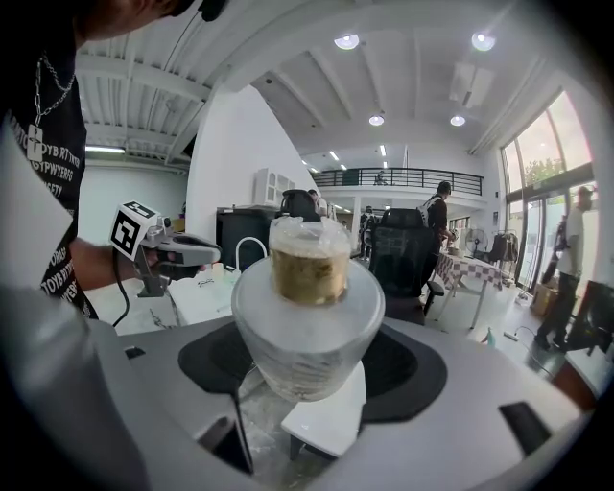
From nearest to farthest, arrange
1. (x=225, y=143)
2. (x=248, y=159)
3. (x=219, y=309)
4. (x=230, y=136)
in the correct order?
1. (x=219, y=309)
2. (x=225, y=143)
3. (x=230, y=136)
4. (x=248, y=159)

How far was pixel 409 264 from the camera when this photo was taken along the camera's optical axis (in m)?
1.044

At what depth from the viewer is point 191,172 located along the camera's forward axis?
106.0cm

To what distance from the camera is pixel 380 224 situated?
1220 millimetres

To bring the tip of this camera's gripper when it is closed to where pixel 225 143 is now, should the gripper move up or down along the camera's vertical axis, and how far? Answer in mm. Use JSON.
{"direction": "up", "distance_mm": 1079}

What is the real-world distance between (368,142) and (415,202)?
3.431 metres

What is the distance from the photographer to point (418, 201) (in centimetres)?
503.6

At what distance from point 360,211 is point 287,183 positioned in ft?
14.071

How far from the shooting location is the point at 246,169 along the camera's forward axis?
232.0 centimetres

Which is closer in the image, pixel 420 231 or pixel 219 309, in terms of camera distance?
pixel 219 309

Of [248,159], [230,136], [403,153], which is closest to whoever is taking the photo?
[230,136]

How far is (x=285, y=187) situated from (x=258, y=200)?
0.717 metres

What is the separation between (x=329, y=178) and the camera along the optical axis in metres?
6.664

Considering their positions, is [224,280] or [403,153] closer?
[224,280]

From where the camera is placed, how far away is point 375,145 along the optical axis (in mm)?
5572

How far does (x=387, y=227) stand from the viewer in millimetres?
1178

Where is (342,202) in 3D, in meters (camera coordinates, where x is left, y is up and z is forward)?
(-1.592, 1.981, 6.724)

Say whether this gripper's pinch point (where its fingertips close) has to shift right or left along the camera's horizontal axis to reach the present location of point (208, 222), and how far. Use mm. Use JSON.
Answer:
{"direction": "left", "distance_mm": 956}

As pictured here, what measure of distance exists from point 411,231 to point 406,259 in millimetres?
234

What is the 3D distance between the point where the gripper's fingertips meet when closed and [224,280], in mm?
1138

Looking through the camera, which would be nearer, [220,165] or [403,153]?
[220,165]

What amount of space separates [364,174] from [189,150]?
6438 millimetres

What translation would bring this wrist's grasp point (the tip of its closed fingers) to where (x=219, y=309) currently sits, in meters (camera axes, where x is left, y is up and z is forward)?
(0.487, -0.308, 0.580)

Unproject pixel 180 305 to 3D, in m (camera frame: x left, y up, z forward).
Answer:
(0.700, -0.337, 0.605)

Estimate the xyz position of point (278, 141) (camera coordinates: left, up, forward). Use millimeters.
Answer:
(686, 2337, 2863)

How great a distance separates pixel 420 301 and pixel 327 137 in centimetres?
753.9

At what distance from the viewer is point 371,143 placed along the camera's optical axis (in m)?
5.538
